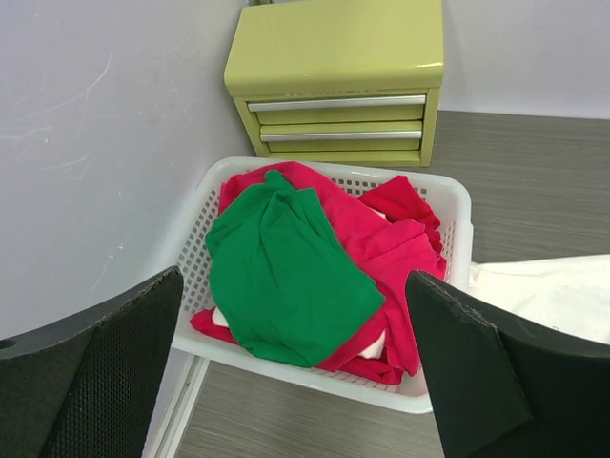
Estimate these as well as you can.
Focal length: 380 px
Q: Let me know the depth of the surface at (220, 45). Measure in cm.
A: Depth: 50.6 cm.
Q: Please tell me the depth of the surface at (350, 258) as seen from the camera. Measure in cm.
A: Estimated at 41.4 cm.
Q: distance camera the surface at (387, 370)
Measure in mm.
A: Depth: 394 mm.
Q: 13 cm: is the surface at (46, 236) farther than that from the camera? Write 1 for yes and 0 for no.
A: 1
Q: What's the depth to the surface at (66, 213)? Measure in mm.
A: 329 mm from the camera.
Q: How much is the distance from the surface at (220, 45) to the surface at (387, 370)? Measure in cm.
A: roughly 46.2 cm
